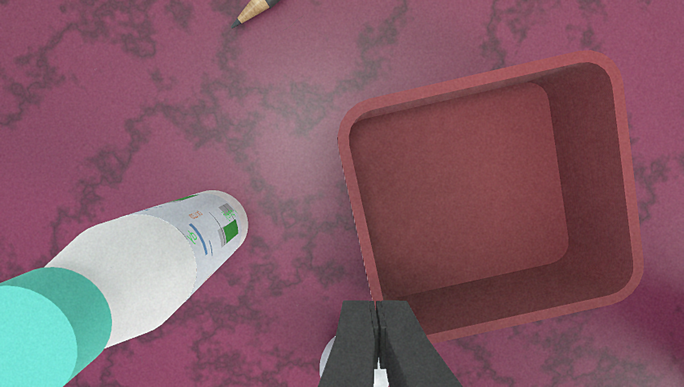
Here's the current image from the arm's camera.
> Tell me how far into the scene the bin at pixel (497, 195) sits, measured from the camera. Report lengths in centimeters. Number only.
21.5
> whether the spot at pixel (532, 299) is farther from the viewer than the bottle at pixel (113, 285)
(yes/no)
yes
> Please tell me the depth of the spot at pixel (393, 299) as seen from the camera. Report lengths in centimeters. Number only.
21.8
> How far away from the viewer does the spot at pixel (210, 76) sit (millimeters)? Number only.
206
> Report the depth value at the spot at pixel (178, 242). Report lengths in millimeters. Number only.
130
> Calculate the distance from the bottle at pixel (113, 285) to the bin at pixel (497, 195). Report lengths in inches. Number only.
7.9
